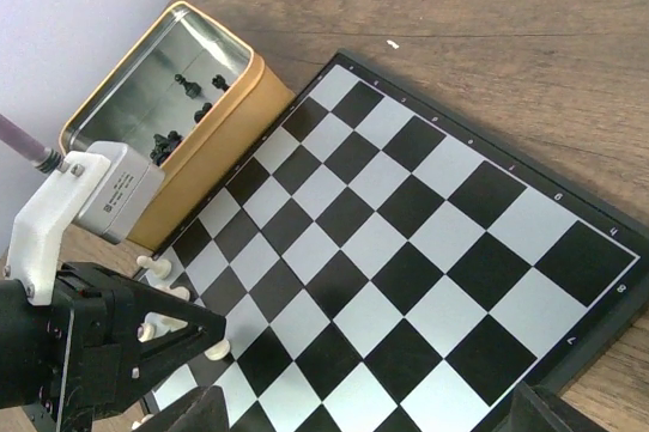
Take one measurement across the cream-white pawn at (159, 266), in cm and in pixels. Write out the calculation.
Actual span ≈ 2.3 cm
Endpoints: (142, 255), (169, 273)
Apparent span = √((169 - 142)² + (273 - 255)²) = 32 px
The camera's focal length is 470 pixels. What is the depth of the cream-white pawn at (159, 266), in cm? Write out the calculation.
Depth = focal length × actual span / apparent span = 470 × 2.3 / 32 = 33.8 cm
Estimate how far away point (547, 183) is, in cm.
24.1
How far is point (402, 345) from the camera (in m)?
0.244
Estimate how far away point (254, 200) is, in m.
0.343
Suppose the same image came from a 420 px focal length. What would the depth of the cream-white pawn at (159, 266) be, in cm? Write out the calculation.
Depth = focal length × actual span / apparent span = 420 × 2.3 / 32 = 30.2 cm
